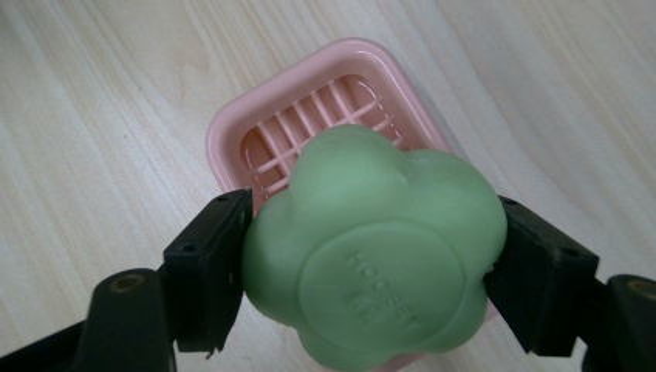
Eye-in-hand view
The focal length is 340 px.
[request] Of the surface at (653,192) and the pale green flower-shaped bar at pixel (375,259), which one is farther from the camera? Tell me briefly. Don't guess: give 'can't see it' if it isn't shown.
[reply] The surface at (653,192) is farther.
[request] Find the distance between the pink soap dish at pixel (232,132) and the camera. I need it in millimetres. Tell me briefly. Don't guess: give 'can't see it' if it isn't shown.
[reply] 135mm, roughly.
